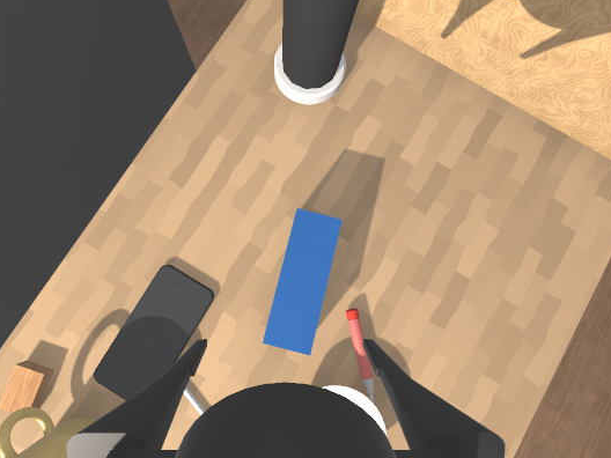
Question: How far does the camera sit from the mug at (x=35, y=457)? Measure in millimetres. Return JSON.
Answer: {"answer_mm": 285}

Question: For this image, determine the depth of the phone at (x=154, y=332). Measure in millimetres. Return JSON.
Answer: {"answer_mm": 374}

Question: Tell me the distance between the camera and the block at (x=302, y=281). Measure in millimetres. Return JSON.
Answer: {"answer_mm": 348}

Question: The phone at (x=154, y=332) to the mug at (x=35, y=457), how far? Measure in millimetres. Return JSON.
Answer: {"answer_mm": 140}

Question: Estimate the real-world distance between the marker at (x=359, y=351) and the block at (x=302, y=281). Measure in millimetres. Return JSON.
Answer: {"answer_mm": 112}

